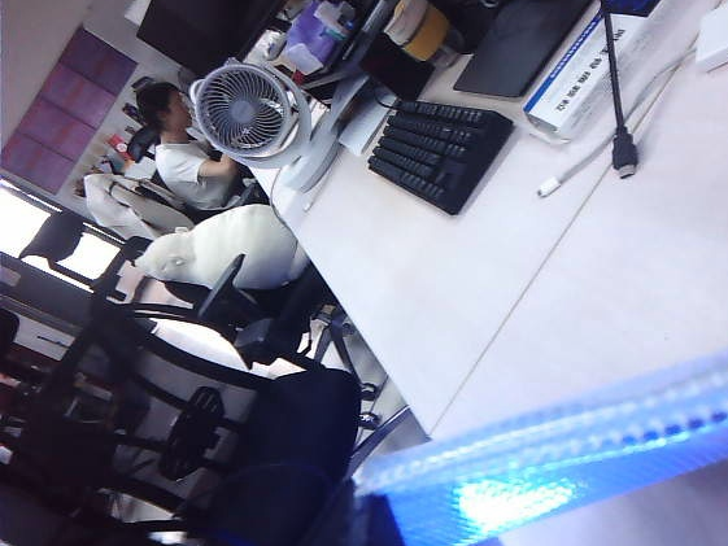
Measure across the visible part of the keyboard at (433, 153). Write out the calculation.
Physical size ≈ 12.9 cm
Opposite edges: (412, 192), (460, 107)
Apparent size = sqrt((460 - 412)^2 + (192 - 107)^2) = 98 px
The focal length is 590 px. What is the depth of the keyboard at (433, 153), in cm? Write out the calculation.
Depth = focal length * physical size / apparent size = 590 * 12.9 / 98 = 77.7 cm
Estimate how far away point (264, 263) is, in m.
1.982
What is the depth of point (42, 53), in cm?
465.0
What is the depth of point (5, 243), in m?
4.734
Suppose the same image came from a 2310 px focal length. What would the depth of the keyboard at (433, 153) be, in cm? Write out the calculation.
Depth = focal length * physical size / apparent size = 2310 * 12.9 / 98 = 304.1 cm
